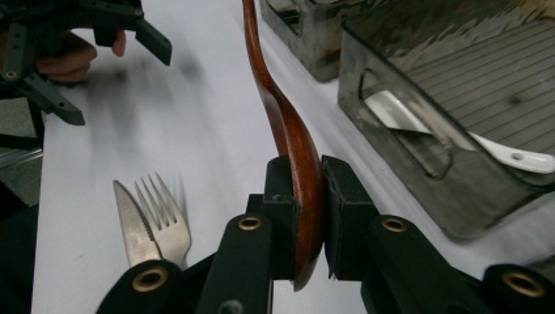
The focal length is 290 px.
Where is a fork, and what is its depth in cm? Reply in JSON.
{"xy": [162, 212], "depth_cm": 21.3}
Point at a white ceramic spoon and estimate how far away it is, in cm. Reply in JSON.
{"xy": [395, 115], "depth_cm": 22.3}
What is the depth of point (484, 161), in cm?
12.7
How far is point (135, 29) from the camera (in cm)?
26.0
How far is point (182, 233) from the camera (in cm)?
20.1
